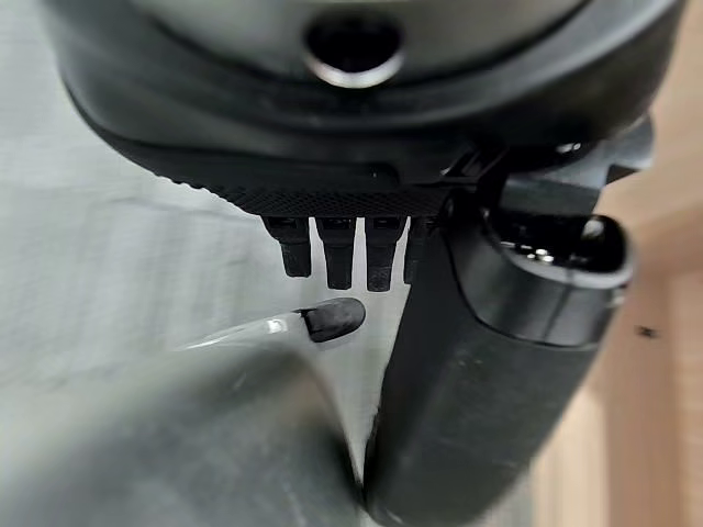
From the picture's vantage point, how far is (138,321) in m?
0.56

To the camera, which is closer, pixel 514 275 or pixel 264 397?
pixel 514 275

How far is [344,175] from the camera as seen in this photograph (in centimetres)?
6.1

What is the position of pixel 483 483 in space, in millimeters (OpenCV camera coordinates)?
(24, 42, 67)

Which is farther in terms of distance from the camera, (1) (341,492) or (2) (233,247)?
(2) (233,247)

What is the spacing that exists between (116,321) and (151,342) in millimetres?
64

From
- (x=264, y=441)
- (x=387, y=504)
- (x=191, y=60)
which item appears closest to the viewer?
(x=191, y=60)

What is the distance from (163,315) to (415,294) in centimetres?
62.3

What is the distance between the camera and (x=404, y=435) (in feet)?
0.22

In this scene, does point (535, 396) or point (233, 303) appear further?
point (233, 303)

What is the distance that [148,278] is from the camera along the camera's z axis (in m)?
0.58

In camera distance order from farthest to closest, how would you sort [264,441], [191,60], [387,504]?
[264,441]
[387,504]
[191,60]

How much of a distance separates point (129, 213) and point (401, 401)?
2.249 feet

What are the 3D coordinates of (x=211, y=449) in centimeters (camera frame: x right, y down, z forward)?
(-4.2, 4.7, 9.1)

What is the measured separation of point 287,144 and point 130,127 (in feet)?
0.09

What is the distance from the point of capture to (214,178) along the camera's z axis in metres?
0.07

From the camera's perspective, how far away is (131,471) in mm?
82

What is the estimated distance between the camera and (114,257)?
57.1cm

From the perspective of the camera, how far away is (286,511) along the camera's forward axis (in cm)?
8.9

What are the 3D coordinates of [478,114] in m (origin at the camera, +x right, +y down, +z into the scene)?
(0.016, -0.023, 0.047)

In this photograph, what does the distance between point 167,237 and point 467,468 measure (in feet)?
2.16

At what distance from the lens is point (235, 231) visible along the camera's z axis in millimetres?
625

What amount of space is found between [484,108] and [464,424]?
0.05 metres
